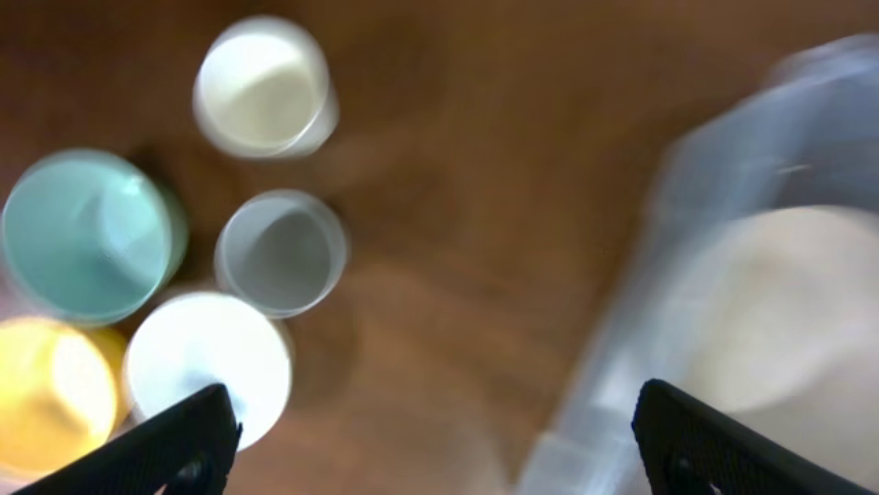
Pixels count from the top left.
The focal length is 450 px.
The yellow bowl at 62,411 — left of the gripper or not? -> yes
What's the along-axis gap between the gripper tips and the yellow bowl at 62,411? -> Close to 0.200 metres.
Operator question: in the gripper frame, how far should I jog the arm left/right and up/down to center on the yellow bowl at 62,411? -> It's 0.316 metres to the left and 0.213 metres down.
